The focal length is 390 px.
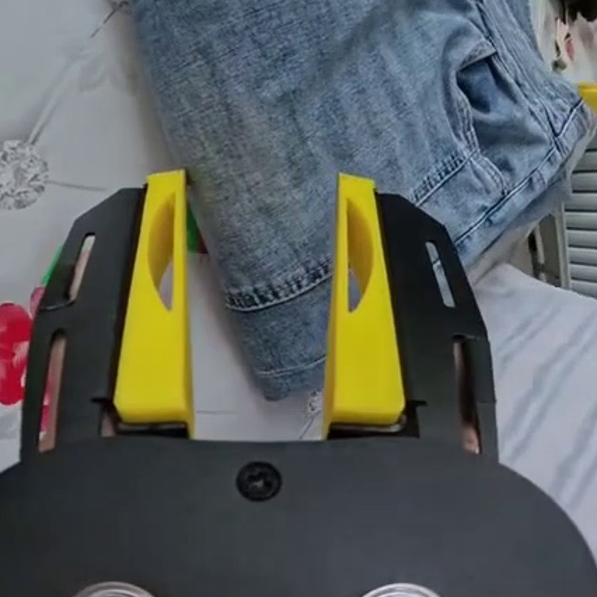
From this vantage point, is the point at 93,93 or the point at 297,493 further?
the point at 93,93

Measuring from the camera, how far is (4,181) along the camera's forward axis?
223mm

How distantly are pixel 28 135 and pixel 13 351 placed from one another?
0.160 metres

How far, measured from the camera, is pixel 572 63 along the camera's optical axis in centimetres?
71.6

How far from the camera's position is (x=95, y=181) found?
0.259 metres

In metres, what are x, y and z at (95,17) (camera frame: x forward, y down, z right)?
(0.222, -0.204, -0.156)

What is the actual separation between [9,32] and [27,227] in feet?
0.481

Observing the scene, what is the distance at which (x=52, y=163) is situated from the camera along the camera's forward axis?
0.238 m

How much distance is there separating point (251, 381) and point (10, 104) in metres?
0.301

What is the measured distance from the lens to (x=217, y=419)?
35.2cm

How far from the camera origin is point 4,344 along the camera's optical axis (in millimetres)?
249

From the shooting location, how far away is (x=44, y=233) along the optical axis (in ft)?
0.812

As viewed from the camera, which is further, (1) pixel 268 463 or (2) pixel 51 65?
(2) pixel 51 65

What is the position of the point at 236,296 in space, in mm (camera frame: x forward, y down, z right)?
(295, -1, -46)

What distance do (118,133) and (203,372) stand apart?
0.206 metres

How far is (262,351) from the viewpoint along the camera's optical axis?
0.319 m

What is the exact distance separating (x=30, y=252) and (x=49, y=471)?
251mm

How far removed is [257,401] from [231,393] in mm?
27

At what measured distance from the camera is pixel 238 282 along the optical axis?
0.942ft

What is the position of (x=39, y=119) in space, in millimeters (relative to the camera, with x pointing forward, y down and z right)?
(224, -116, -186)
